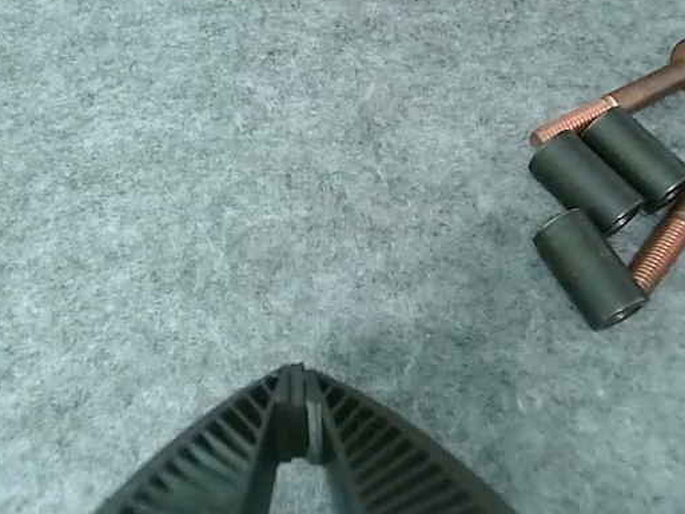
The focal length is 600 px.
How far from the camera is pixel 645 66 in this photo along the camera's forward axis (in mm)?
232

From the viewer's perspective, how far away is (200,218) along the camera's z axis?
0.665 feet

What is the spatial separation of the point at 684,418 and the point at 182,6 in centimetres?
23.4

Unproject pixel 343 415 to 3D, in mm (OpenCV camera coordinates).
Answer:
(0, 31, 115)

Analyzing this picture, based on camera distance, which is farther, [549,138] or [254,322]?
[549,138]

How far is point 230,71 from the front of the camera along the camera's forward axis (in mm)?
233

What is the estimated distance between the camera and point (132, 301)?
0.189 metres

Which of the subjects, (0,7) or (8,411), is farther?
(0,7)

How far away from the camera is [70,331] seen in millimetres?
185

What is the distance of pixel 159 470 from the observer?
0.096m

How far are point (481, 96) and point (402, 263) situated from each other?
0.077 metres

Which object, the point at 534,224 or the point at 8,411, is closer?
the point at 8,411

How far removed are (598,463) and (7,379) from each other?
172 millimetres

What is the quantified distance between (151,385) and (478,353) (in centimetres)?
9.8

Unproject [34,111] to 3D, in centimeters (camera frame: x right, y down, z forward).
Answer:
(-11.3, -5.3, 22.5)

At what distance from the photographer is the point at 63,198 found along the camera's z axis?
20.7 centimetres

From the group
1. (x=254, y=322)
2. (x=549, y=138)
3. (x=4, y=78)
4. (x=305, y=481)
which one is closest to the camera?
(x=305, y=481)

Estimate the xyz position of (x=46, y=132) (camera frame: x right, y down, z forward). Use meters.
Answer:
(-0.107, -0.045, 0.220)

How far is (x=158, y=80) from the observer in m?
0.232

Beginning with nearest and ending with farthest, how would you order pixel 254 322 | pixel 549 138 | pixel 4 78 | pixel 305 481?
1. pixel 305 481
2. pixel 254 322
3. pixel 549 138
4. pixel 4 78

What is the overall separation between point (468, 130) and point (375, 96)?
3.6cm

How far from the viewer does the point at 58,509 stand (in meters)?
0.161

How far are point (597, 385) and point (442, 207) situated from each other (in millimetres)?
73
